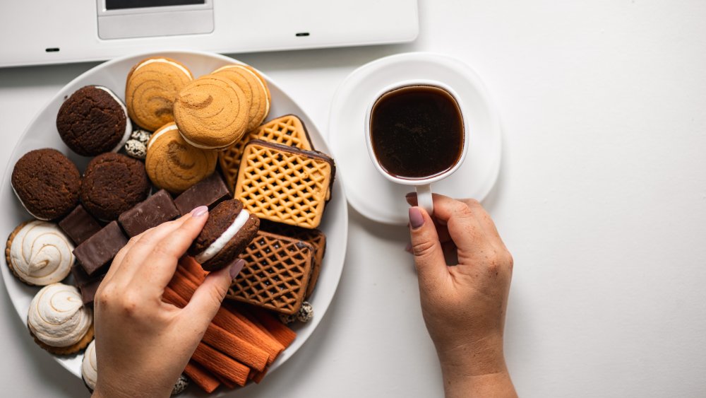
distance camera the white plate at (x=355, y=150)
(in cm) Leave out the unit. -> 59.0
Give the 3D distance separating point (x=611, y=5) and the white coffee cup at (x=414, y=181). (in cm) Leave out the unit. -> 26.8
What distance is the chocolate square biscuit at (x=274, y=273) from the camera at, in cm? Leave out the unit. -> 54.3
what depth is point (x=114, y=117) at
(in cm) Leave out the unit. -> 54.9
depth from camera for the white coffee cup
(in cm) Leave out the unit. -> 52.8
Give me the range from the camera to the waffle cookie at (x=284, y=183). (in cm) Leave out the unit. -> 55.0
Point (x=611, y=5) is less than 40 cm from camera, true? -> No
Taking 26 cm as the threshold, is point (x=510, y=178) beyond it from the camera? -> Yes
